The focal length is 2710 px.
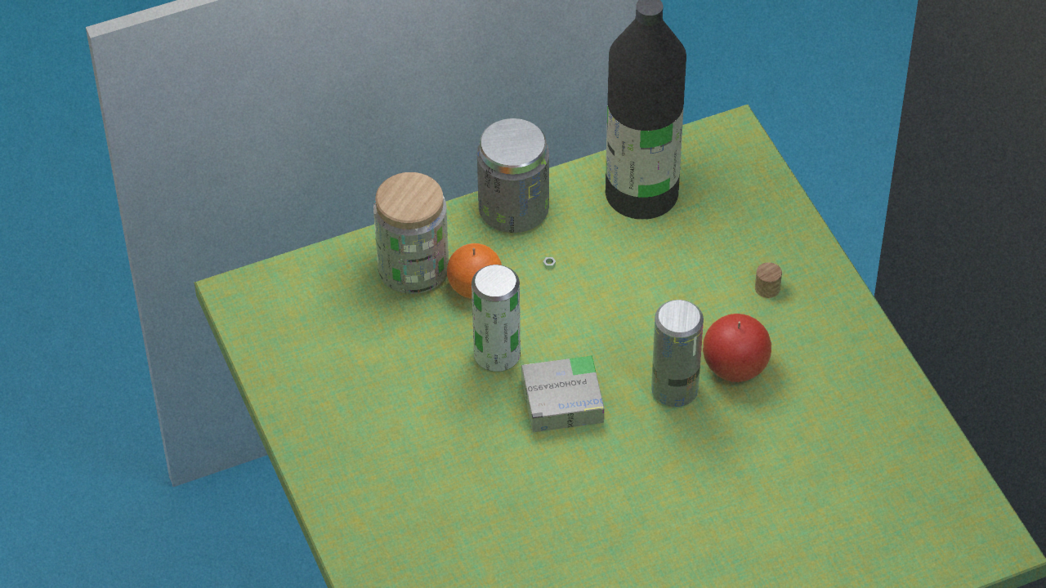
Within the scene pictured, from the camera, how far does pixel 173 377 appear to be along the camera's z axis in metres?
3.814

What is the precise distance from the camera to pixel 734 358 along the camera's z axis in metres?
3.012

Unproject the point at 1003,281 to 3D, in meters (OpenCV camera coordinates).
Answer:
(0.595, -0.016, 3.363)

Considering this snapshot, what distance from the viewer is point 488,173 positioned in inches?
123.35

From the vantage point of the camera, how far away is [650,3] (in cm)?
300.6

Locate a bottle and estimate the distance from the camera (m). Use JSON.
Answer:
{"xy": [645, 116], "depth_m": 3.079}

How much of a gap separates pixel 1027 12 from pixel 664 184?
1.513 ft

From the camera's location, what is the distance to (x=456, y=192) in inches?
148.25

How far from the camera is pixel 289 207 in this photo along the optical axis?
11.965 feet

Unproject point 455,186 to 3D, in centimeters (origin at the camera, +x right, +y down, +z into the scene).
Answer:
(-9.3, -14.9, 375.6)

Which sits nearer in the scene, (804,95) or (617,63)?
(617,63)

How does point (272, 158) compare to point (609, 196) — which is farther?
point (272, 158)

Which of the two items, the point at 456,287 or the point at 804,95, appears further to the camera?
the point at 804,95

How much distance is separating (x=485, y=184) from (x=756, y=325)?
14.47 inches

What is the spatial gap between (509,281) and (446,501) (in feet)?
0.826

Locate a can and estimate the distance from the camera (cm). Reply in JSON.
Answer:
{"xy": [496, 318], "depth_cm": 299.4}

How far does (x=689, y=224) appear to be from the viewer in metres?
3.211

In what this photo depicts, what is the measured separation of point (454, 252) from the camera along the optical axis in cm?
312.2

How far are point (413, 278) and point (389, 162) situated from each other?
0.569 m
